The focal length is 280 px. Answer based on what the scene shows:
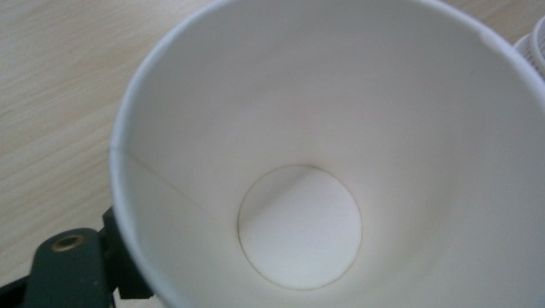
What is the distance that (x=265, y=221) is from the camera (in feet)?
0.38

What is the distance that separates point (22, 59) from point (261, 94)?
0.611 feet

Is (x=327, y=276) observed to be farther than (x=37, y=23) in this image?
No

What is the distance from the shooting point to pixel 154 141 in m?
0.07

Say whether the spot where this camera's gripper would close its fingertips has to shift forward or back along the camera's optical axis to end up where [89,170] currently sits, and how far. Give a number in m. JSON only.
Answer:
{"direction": "forward", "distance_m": 0.031}

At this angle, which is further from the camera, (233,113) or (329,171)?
(329,171)

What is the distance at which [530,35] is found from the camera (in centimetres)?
14.5

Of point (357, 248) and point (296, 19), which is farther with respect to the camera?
point (357, 248)

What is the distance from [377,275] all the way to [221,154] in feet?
0.20

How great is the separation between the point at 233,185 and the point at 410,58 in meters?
0.07

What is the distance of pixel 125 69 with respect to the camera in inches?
6.81

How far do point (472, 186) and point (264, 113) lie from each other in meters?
0.06

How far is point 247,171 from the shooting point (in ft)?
0.34

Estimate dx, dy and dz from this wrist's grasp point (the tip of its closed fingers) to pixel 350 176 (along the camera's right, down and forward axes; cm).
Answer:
(2.2, 0.2, 0.1)

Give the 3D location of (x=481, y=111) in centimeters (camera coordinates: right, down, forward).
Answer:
(4.7, -1.0, 6.3)

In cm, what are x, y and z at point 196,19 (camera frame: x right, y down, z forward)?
(-1.7, -3.0, 6.2)

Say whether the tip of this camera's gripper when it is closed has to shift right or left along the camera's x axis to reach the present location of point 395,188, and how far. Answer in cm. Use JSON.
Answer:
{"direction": "right", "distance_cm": 3.1}

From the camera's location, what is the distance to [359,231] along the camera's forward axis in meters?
0.11

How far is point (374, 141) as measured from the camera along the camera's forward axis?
3.62 inches

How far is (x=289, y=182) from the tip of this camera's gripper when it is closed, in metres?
0.01

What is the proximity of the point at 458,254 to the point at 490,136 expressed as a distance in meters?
0.03

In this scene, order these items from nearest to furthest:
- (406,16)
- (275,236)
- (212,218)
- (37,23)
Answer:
(406,16) < (212,218) < (275,236) < (37,23)

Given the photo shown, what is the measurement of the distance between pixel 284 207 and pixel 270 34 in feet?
0.24

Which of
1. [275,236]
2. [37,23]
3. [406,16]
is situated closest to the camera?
[406,16]

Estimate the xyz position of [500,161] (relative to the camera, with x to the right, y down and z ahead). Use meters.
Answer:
(0.050, 0.002, 0.061)

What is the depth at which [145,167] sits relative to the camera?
6.2 cm

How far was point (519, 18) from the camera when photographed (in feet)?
0.64
